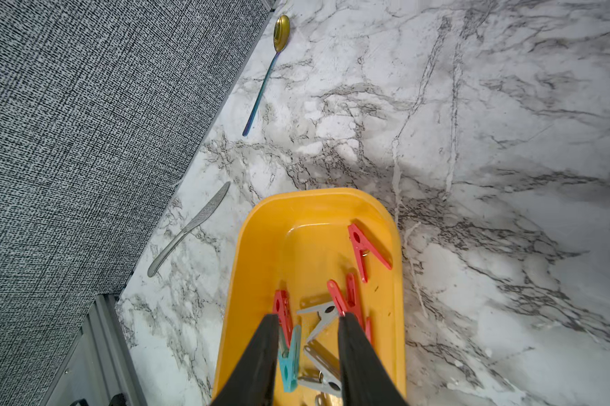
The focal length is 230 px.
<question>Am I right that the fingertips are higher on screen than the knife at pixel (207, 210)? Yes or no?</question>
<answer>No.</answer>
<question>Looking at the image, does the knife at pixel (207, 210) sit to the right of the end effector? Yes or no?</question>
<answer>No.</answer>
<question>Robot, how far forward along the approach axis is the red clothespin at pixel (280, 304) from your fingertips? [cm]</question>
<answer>11.7 centimeters.</answer>
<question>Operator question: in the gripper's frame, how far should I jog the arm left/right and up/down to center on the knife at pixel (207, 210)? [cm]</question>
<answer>Left by 17.1 centimeters, then down by 10.2 centimeters.</answer>
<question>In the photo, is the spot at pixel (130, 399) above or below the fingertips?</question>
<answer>Below.</answer>
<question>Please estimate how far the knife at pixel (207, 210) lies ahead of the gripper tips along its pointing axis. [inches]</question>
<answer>10.8 inches.</answer>
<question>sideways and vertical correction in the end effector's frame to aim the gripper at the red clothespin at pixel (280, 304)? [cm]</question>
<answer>Left by 3.2 centimeters, then down by 12.5 centimeters.</answer>
